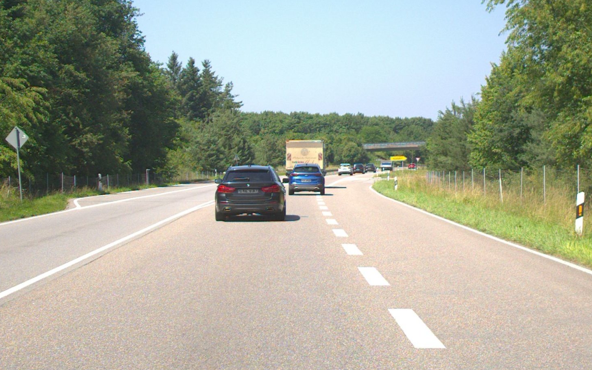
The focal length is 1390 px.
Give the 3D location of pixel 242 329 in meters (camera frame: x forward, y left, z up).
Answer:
(12.48, 0.48, -1.29)

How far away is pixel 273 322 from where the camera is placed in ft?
42.7

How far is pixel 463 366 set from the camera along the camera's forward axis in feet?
34.3

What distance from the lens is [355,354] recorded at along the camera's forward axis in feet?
35.7

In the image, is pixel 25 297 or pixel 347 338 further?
pixel 25 297

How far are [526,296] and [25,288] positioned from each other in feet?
19.2

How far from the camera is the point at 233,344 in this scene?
37.4 feet

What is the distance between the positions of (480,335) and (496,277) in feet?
21.1

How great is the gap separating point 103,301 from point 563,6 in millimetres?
28000

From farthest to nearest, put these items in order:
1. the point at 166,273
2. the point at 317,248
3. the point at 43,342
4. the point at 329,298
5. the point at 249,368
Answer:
the point at 317,248
the point at 166,273
the point at 329,298
the point at 43,342
the point at 249,368

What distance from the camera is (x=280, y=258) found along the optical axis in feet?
71.4

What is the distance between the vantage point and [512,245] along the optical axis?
83.8ft

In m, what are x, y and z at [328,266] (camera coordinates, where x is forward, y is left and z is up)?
(19.94, -0.46, -1.16)

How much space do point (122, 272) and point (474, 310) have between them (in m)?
6.09

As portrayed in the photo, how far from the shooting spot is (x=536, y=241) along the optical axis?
26.4 meters

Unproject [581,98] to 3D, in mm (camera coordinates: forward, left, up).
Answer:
(41464, -8470, 2555)

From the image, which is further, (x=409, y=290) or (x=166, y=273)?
(x=166, y=273)

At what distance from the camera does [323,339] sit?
38.8 ft

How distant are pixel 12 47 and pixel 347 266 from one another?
51.8 m

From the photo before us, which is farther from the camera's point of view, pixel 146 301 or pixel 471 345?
pixel 146 301

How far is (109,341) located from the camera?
38.4 feet

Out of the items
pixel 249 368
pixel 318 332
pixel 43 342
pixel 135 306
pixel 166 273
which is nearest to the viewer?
pixel 249 368

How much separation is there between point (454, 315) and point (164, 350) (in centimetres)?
384
